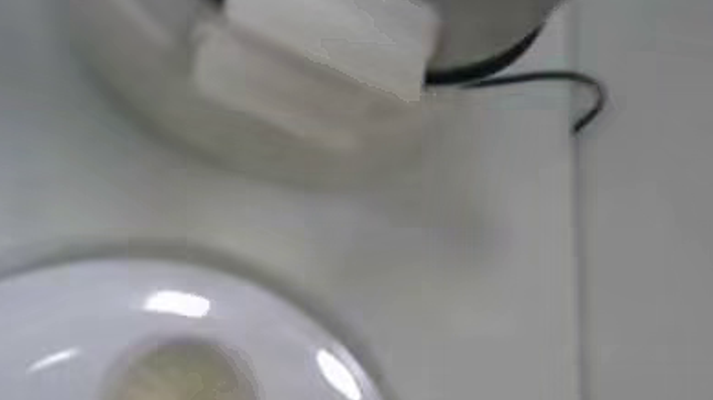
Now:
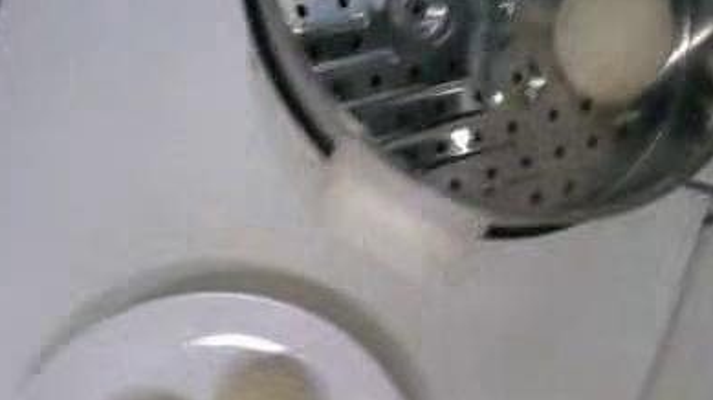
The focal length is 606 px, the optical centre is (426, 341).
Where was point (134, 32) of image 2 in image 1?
out of view
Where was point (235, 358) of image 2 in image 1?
[145, 311]
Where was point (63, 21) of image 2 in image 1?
out of view
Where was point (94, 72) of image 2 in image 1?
out of view
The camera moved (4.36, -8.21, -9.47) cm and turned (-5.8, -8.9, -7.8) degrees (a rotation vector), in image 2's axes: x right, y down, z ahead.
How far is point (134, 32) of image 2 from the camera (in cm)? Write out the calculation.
Match in image 1: out of view, so can't triangulate
Depth ≈ 43.0 cm
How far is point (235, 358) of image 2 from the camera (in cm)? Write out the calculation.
Match in image 1: (145, 311)
Lens distortion: small
Corrected for the turn = (145, 311) rotated by (5.8, 8.9, 7.8) degrees = (260, 222)
Parallax in y = 222 − 358 = -136 px
Pixels from centre = 222 − 341 = -119 px
Depth = (focal length × move down − pixels from centre × move ahead) ÷ parallax = (606 × (-8.21) − (-119) × (-9.47)) ÷ (-136) = (-4975.26 − 1126.93) ÷ (-136) = -6102.19 ÷ (-136) = 44.9 cm
